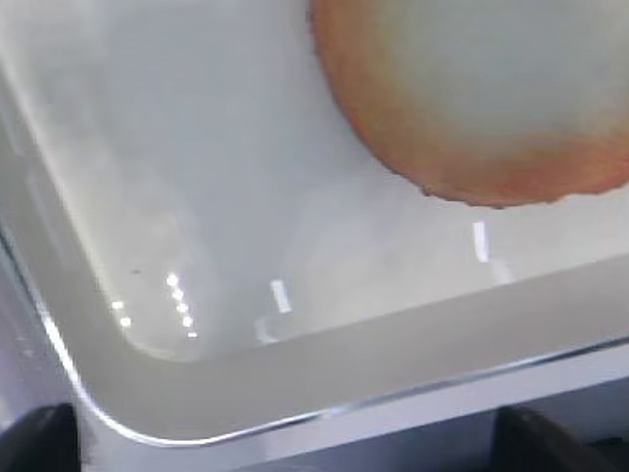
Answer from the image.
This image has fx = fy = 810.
Pick the nearer of the spot at (572, 365) and the spot at (111, 383).
(A) the spot at (572, 365) (B) the spot at (111, 383)
(B) the spot at (111, 383)
Compute the depth of the spot at (238, 51) in camera coordinates.
(A) 18.9 centimeters (B) 32.1 centimeters
(A) 18.9 centimeters
Check whether the distance from the camera to the spot at (598, 467) is below 5 centimeters.
(A) No (B) Yes
(A) No
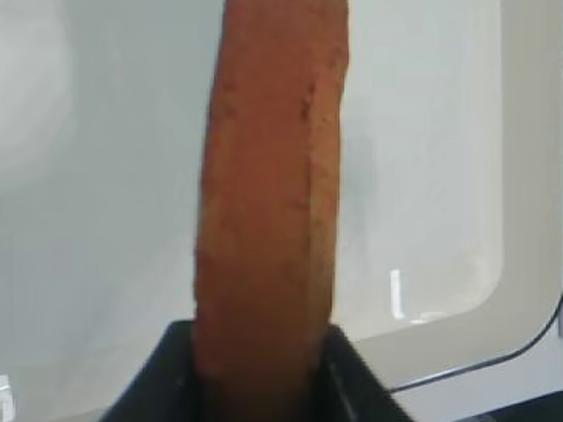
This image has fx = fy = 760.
Pick the nearer of the spot at (281, 83) and the spot at (59, 109).
(A) the spot at (281, 83) (B) the spot at (59, 109)
(A) the spot at (281, 83)
Compute the depth of the spot at (10, 253) in camera coordinates.
(A) 23.6 centimeters (B) 11.2 centimeters
(A) 23.6 centimeters
Check whether the distance from the camera to the spot at (165, 159) is below 40 centimeters.
(A) Yes (B) No
(A) Yes
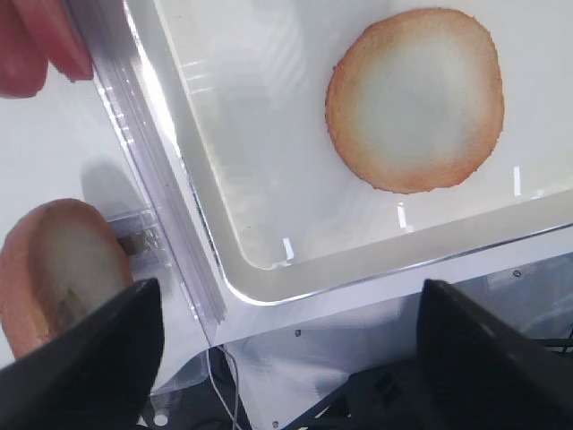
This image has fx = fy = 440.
Pick the nearer of the spot at (88, 241) and the spot at (34, 411).
(A) the spot at (88, 241) (B) the spot at (34, 411)
(B) the spot at (34, 411)
Compute the depth of the spot at (13, 278) in camera coordinates.
(A) 11.2 centimeters (B) 7.3 centimeters (C) 17.0 centimeters
(C) 17.0 centimeters
Check whether the distance from the camera to the spot at (145, 399) is below 6 centimeters.
(A) Yes (B) No
(B) No
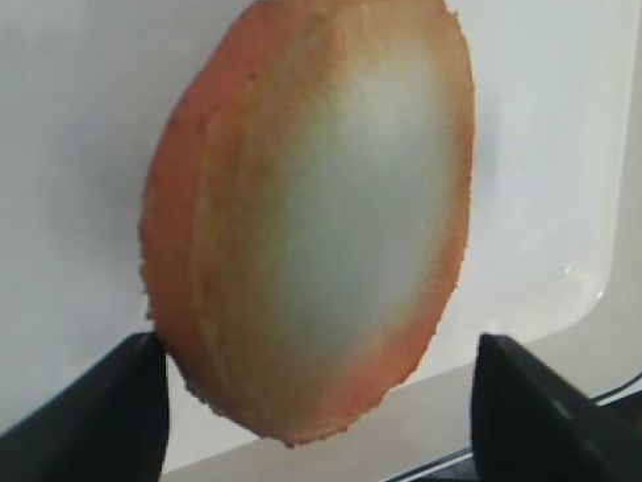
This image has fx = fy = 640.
Pick the nearer of the spot at (50, 11) and the spot at (586, 199).
(A) the spot at (586, 199) (B) the spot at (50, 11)
(B) the spot at (50, 11)
Compute the depth of the spot at (275, 131) in camera coordinates.
(A) 14.1 centimeters (B) 9.8 centimeters (C) 20.3 centimeters (D) 29.3 centimeters
(B) 9.8 centimeters
Check whether the distance from the camera to the spot at (98, 204) is below 20 centimeters.
(A) Yes (B) No
(A) Yes
